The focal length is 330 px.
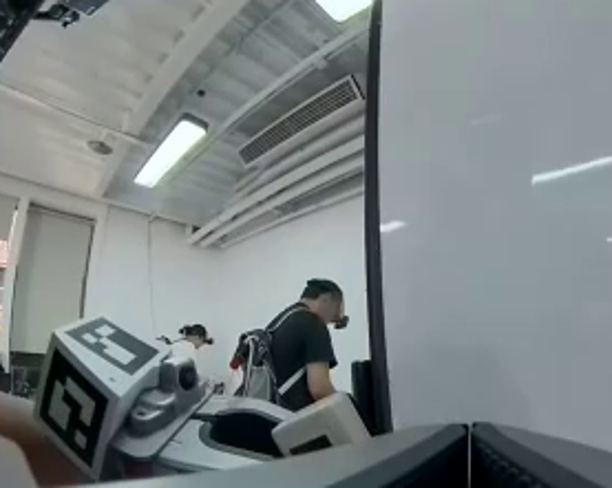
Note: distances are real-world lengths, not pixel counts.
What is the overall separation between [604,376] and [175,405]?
1.043 feet

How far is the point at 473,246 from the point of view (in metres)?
0.272

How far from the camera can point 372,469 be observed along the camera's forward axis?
0.228ft

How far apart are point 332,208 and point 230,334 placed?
215.9cm

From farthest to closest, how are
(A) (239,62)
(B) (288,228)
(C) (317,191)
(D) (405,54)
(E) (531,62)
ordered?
(B) (288,228), (C) (317,191), (A) (239,62), (D) (405,54), (E) (531,62)

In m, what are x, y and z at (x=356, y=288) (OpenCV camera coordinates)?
(0.458, 0.415, 3.173)

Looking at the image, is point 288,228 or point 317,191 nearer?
point 317,191

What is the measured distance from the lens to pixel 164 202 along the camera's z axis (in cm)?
439.9

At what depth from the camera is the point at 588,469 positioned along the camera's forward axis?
46 millimetres

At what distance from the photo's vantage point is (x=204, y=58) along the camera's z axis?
2.363m

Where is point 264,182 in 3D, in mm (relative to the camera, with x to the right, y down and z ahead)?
(-423, -601, 3512)

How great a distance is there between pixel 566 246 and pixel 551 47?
0.701 feet

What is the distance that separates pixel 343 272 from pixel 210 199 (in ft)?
6.410

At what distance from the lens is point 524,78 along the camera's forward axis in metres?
0.262

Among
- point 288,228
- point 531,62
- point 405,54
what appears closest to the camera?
point 531,62

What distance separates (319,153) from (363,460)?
9.610 feet

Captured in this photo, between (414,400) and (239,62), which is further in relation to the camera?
(239,62)

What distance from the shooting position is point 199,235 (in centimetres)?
462.0

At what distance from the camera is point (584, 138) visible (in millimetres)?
207

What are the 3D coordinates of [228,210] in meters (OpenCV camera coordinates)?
(-0.871, -0.366, 4.056)

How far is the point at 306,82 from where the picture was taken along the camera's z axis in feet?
8.094

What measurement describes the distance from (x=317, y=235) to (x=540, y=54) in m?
3.432

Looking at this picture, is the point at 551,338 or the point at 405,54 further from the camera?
the point at 405,54
